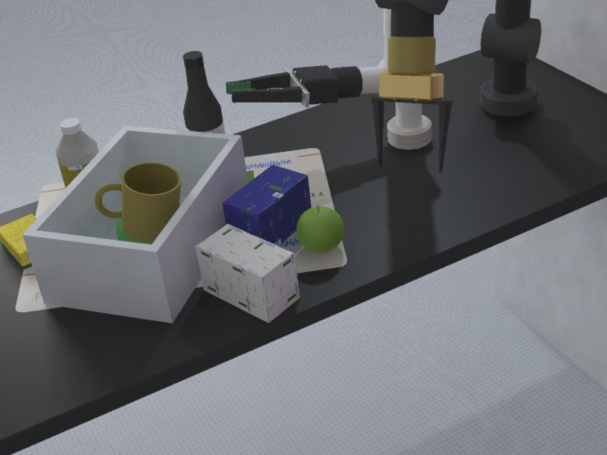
- how far between the spot at pixel [484, 348] and the box at [269, 204]
Answer in metres. Digits only.
= 1.0
- how far between the mug at [142, 207] and the spot at pixel [124, 157]
Answer in metres. Digits only.
= 0.2
- how far between the spot at pixel [59, 150] and the spot at pixel [358, 85]
Answer in metres. Digits only.
= 0.5
- how far between the spot at pixel [251, 384] and the spot at pixel [493, 84]
Answer in metres. Digits only.
= 0.9
